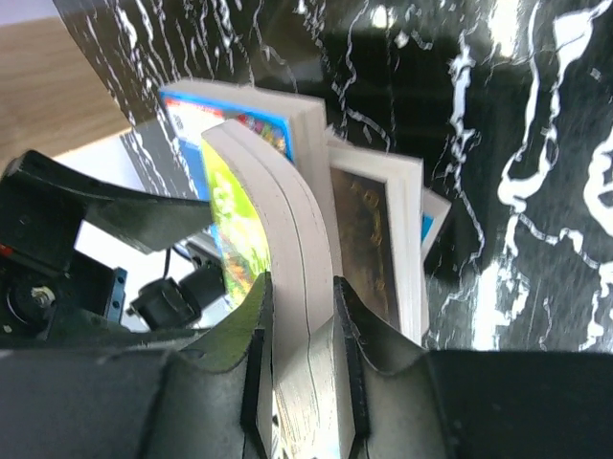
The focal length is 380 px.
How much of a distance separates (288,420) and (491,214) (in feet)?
0.521

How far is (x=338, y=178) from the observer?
19.3 centimetres

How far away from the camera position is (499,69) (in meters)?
0.174

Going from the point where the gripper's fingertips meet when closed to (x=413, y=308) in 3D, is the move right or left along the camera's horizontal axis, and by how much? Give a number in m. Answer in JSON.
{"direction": "right", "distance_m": 0.064}

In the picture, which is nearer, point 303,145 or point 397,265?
point 303,145

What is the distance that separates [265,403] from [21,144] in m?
0.583

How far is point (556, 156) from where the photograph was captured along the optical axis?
17.6cm

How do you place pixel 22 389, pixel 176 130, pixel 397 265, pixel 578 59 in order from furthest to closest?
pixel 176 130, pixel 397 265, pixel 578 59, pixel 22 389

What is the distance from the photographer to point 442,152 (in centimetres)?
22.0

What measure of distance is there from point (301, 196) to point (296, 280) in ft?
0.107

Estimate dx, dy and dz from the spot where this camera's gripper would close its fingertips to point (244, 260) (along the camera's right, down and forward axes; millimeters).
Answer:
(-31, -6, 38)

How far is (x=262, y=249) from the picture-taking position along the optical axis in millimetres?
155

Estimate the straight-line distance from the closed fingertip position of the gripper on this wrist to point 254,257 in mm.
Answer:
33

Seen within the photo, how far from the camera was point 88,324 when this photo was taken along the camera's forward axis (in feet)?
0.714

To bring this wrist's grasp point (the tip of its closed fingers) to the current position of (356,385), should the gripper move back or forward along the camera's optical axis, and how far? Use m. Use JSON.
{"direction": "back", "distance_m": 0.071}

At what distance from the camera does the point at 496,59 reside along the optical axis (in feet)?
0.567

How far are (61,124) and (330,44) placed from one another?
482 mm

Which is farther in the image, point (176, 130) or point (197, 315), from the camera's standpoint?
point (197, 315)

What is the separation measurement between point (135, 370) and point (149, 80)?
49.8 centimetres

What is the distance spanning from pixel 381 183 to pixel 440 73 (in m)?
0.074

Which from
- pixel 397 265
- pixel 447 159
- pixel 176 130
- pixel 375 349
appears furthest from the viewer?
pixel 176 130

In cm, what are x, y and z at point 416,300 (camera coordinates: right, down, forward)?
(6.4, 4.1, 22.6)

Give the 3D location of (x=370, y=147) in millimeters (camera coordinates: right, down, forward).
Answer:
(41, -59, 257)

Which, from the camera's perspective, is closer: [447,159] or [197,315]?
[447,159]

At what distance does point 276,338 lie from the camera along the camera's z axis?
0.130m

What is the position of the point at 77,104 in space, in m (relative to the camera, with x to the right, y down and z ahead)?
(-0.348, -0.193, 0.554)

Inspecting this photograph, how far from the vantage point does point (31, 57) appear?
1.762 ft
